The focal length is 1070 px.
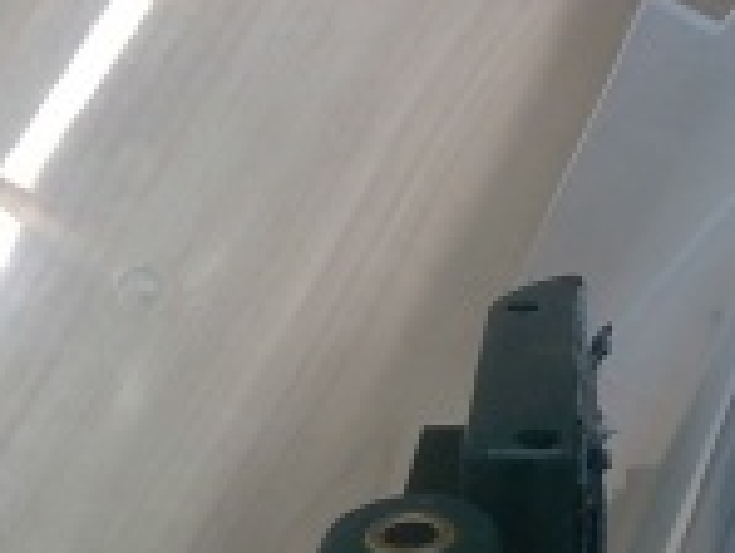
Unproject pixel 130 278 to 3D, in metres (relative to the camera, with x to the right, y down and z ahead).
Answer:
(-0.035, 0.001, 0.178)

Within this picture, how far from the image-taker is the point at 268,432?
0.170 metres

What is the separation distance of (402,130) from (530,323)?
0.324ft

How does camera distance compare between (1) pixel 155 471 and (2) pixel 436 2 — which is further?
(2) pixel 436 2

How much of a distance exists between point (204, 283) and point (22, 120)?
39 millimetres

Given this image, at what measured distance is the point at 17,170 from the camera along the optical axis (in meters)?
0.184

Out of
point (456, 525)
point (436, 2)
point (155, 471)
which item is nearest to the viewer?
point (456, 525)

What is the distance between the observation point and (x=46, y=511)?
0.166 m

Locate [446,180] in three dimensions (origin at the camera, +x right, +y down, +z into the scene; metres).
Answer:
(0.014, -0.016, 0.184)

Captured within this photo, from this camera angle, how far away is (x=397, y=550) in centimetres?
7.1

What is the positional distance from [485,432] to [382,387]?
0.309ft

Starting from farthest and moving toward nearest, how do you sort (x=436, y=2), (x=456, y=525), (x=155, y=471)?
(x=436, y=2) > (x=155, y=471) > (x=456, y=525)

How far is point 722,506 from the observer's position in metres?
0.080

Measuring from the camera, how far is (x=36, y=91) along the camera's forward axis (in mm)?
188

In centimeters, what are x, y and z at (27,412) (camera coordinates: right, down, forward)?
(-4.9, 2.1, 17.1)

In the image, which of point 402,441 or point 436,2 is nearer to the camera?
point 402,441

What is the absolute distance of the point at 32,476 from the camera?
168mm

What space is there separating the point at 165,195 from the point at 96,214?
0.035 feet

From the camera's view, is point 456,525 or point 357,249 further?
point 357,249

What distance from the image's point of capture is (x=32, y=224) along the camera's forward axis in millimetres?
181

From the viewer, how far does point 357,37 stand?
7.59 inches

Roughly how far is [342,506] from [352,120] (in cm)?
6.4

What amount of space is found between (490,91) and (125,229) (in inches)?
2.52
